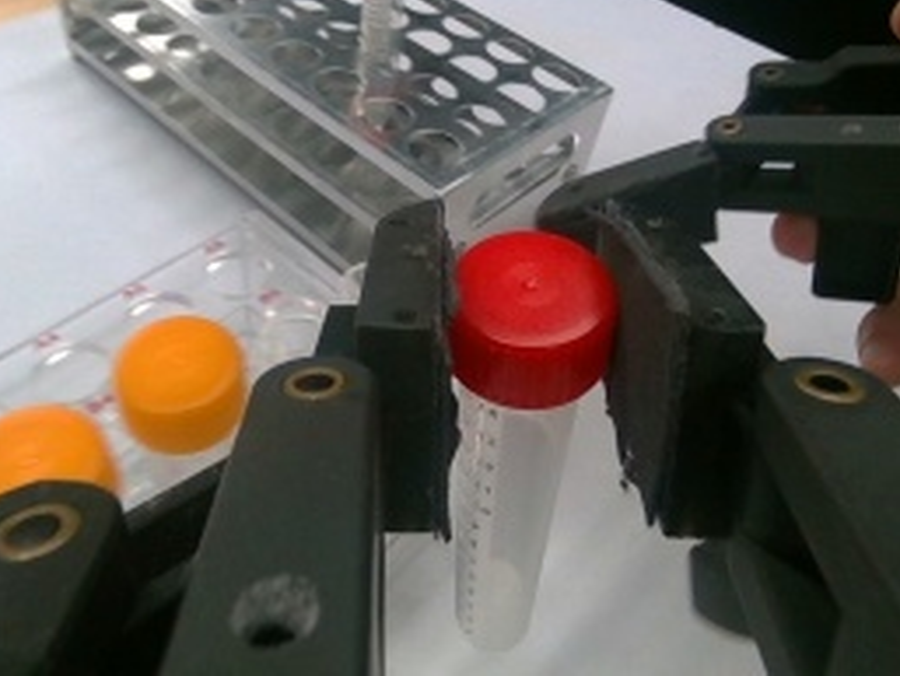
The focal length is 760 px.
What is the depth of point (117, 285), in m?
0.29
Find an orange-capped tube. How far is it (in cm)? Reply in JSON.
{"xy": [180, 366], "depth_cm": 12.2}
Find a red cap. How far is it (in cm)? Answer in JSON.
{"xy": [534, 316], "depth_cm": 9.2}
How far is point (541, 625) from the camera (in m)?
0.22
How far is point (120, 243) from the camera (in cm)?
30.1
